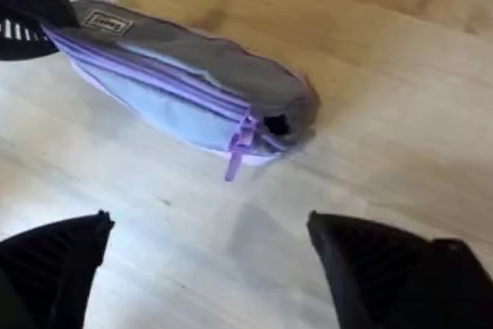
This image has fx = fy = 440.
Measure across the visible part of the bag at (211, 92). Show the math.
Actual size ≈ 21.0 cm
Edge pixels: (82, 0), (290, 148)
Size in the image = √((290 - 82)² + (148 - 0)²) = 255 px
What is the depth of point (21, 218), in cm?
45.8
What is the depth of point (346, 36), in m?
0.346
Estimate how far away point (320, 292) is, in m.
0.357
